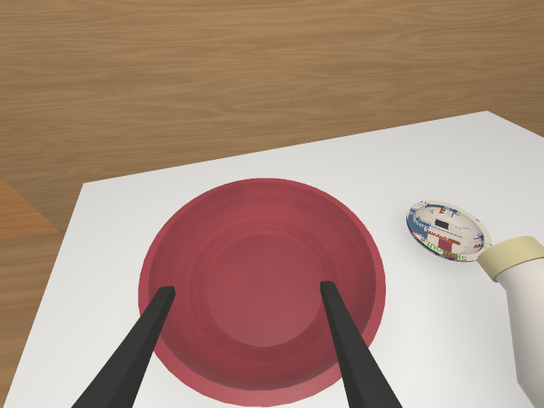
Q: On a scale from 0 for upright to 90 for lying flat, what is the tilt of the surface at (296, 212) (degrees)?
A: 36°
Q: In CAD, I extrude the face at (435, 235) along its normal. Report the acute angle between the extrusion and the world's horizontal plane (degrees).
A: 90°
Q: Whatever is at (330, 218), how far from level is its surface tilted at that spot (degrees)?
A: 63°
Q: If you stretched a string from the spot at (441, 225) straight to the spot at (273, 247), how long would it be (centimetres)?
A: 14.2 cm
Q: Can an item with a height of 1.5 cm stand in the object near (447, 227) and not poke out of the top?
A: Nope
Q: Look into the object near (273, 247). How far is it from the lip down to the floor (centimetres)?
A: 3.5 cm
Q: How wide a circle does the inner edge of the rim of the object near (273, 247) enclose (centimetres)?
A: 12.4 cm
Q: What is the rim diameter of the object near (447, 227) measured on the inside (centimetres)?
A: 4.9 cm
